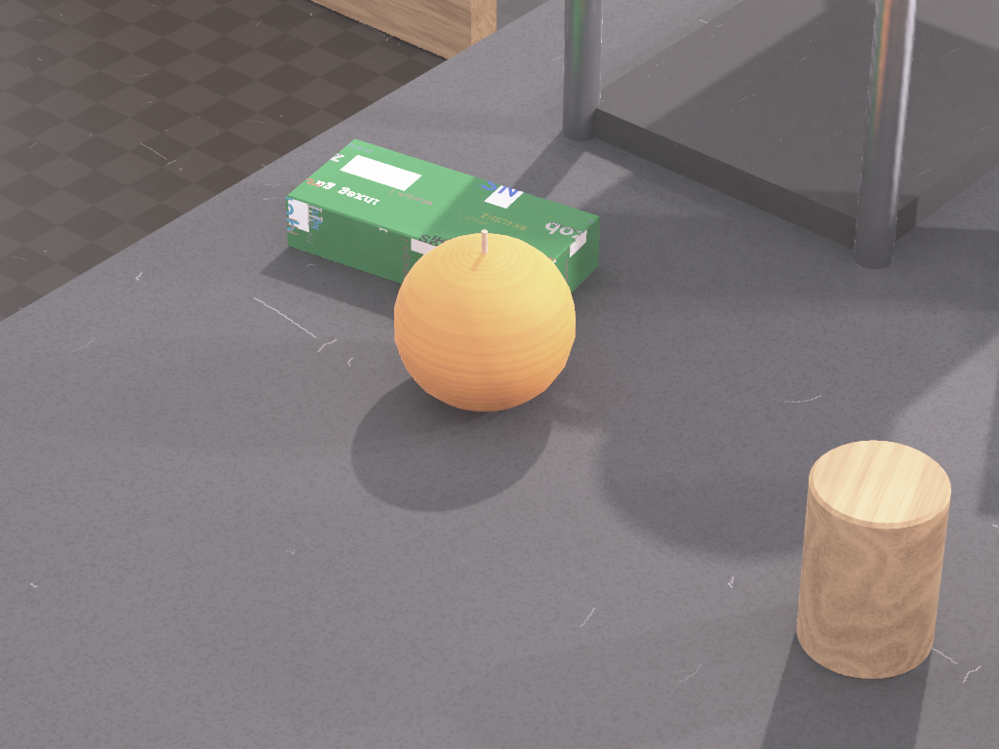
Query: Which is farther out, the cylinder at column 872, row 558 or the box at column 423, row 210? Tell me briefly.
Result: I'd go with the box.
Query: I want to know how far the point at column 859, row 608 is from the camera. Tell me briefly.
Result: 105.9 cm.
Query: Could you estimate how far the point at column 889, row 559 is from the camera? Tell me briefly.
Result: Roughly 104.4 cm.
